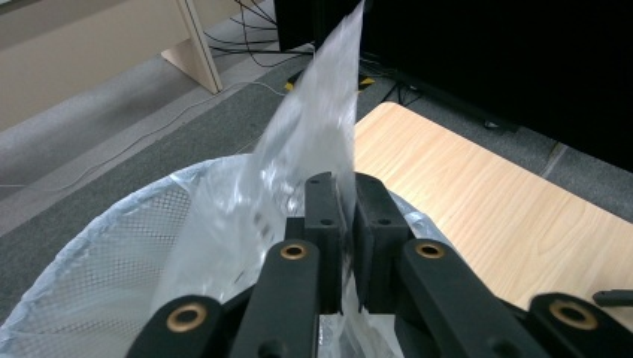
Is the point at (99, 206) in excess of 0.7 m from the lens? Return a boolean.
true
Is the point at (212, 90) nearer the camera than the point at (32, 27), or is it the reverse?
the point at (32, 27)
Tell me whether the point at (94, 240) is closer to the camera than the point at (141, 67). Return a boolean.
true
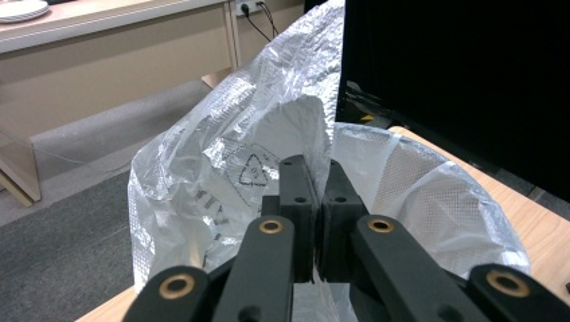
Is the point at (457, 203) in excess of 0.2 m from the lens? Return a boolean.
true
Is the point at (355, 36) nearer the camera than the point at (85, 74), or is it the reverse?
the point at (85, 74)
Tell me whether the point at (19, 90) is closer to the camera than the point at (390, 101). Return a boolean.
true
